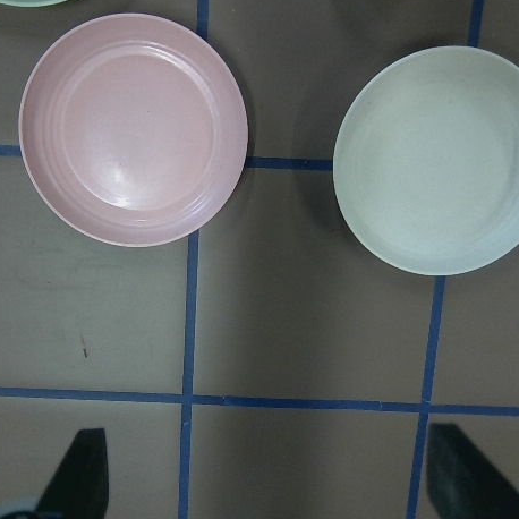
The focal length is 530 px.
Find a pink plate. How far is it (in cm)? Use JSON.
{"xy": [133, 121], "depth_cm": 47.9}
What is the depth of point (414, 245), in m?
0.493
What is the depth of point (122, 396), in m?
0.530
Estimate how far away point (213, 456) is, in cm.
54.2
